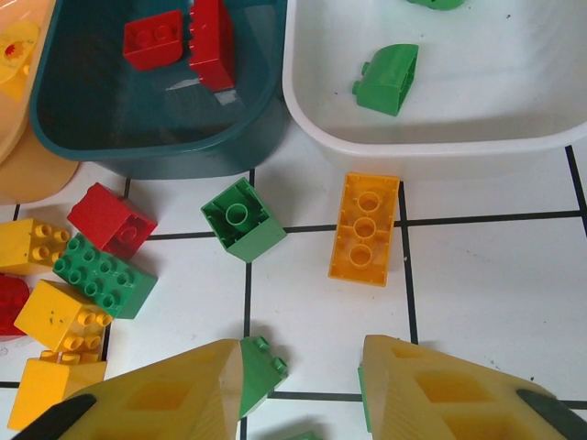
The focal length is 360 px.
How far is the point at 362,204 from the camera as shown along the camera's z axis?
0.21 m

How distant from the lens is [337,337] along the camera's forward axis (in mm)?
213

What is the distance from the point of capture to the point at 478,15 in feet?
0.82

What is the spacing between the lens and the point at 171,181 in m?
0.27

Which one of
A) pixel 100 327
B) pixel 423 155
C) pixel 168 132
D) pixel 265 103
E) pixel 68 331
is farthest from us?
pixel 168 132

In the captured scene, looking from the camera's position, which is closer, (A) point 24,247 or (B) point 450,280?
(B) point 450,280

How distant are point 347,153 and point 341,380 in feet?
0.42

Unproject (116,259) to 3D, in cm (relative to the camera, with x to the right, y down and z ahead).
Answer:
(-11.6, 2.4, 23.6)

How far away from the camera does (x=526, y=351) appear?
19.1 centimetres

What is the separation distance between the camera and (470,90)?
0.777 ft

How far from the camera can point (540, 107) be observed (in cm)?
22.1

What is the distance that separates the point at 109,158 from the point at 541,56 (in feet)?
0.89

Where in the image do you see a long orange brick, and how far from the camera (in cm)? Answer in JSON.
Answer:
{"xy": [365, 229], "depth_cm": 20.7}

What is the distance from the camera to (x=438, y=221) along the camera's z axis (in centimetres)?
22.0

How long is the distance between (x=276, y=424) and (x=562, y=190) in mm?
215

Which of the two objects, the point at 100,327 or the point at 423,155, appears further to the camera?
the point at 100,327

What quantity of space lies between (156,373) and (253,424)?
0.16 meters

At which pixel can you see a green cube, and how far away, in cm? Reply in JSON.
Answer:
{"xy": [243, 219], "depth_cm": 21.5}

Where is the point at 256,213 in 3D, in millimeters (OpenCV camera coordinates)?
(-22, -6, 215)

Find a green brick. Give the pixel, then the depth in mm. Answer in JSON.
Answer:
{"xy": [257, 370], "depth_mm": 196}
